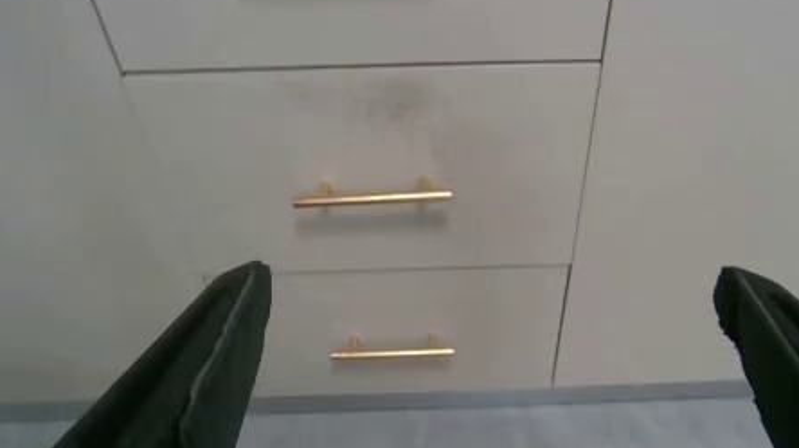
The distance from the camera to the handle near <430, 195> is 0.58 m.
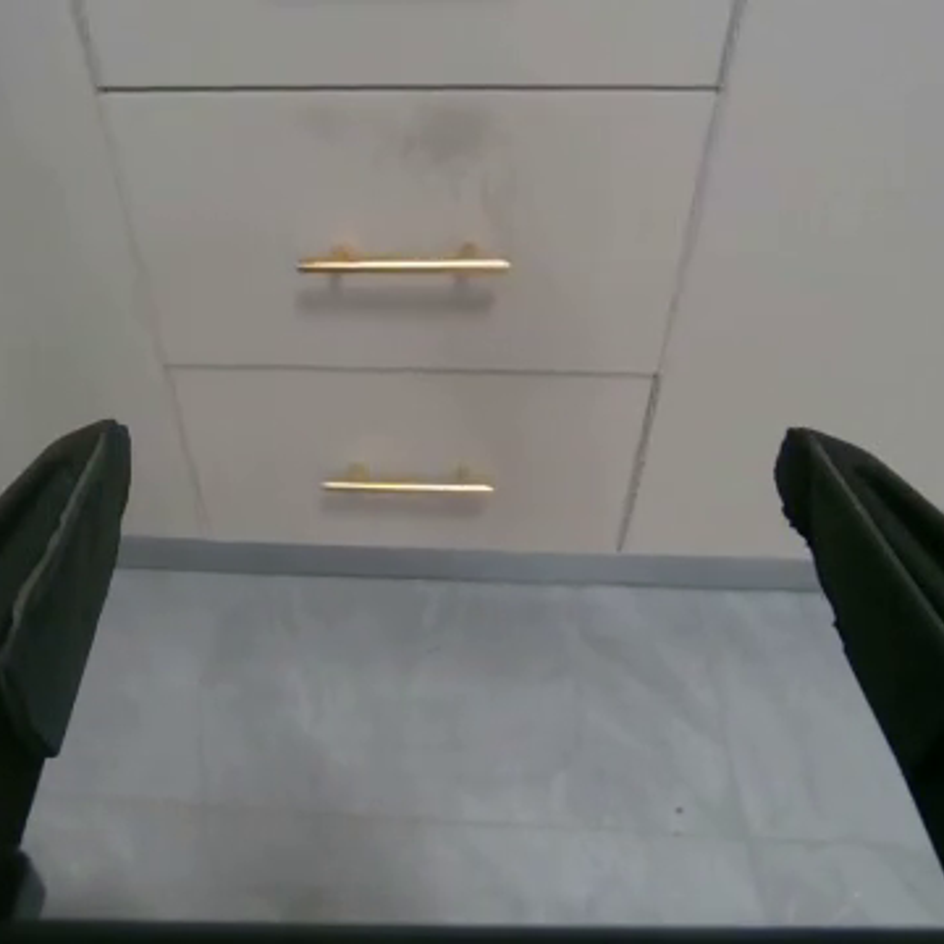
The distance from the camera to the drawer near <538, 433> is 0.79 m.
